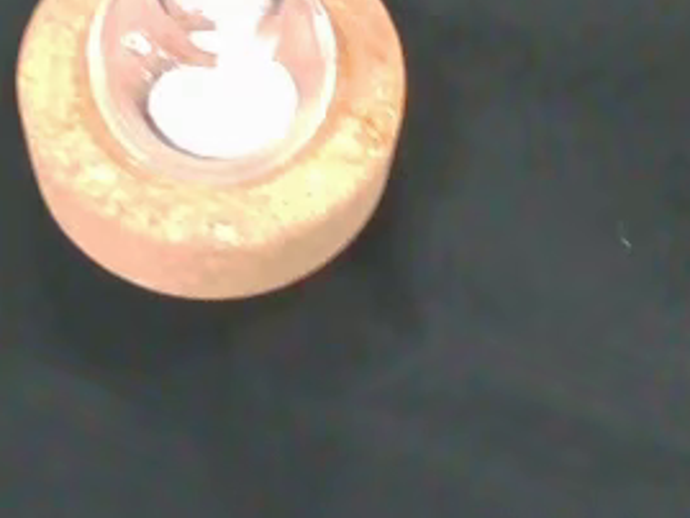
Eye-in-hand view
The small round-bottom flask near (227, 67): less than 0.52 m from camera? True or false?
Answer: True.
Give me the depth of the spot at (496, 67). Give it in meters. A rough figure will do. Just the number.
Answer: 0.36
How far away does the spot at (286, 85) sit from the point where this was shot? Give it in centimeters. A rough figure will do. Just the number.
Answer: 31
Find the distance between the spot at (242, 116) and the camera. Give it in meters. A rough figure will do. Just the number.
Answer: 0.31
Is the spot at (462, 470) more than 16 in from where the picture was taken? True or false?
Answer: False.
